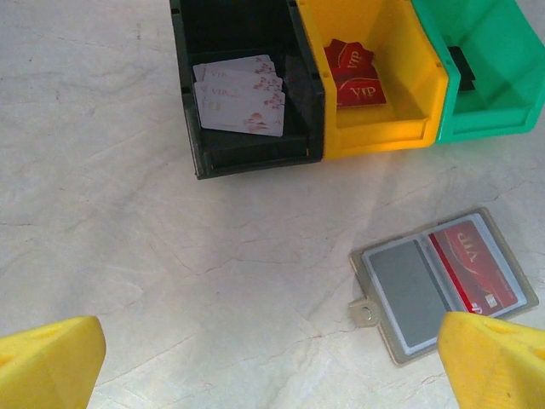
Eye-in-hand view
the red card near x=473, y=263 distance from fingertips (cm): 29.9
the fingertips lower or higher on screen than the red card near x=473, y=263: lower
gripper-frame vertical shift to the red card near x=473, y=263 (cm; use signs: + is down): 11.7
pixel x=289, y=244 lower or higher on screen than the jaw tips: higher
